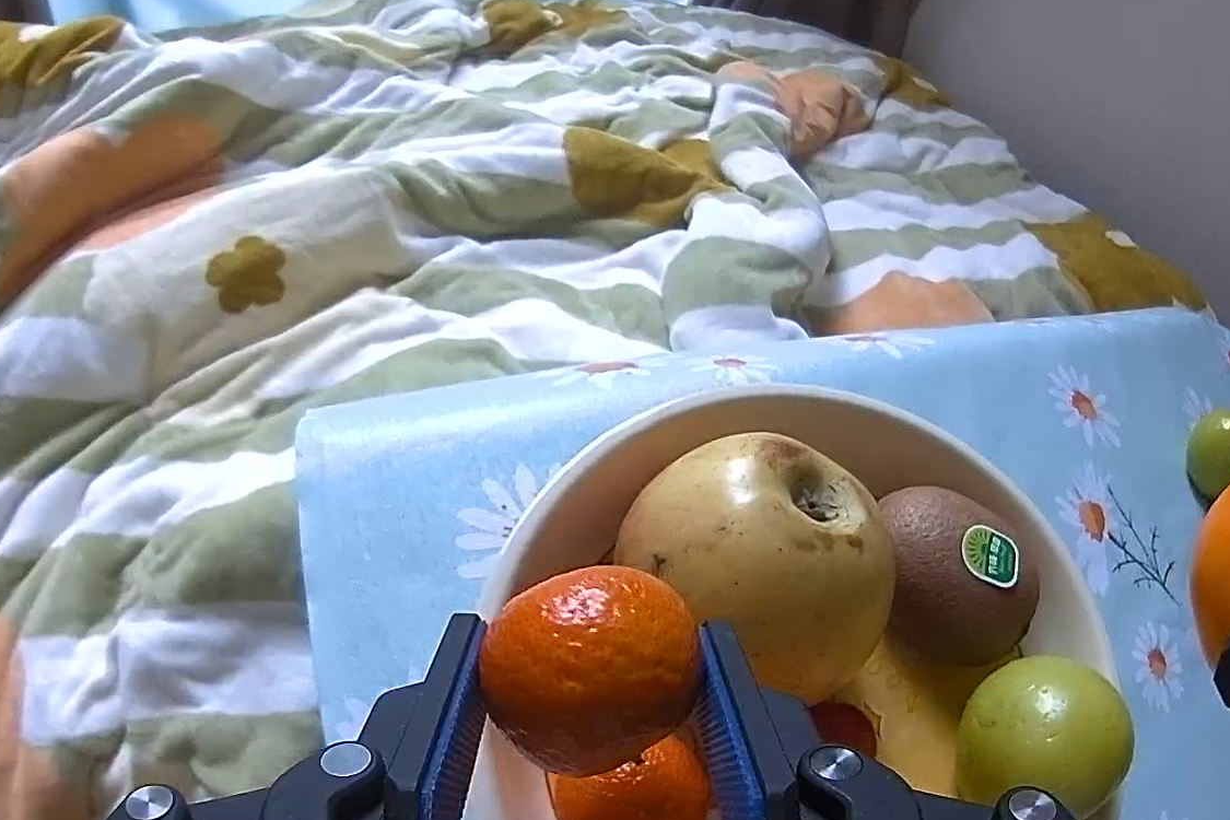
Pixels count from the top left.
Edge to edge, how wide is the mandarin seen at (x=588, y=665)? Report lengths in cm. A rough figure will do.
~4 centimeters.
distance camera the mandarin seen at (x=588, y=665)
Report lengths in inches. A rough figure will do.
~4 inches.
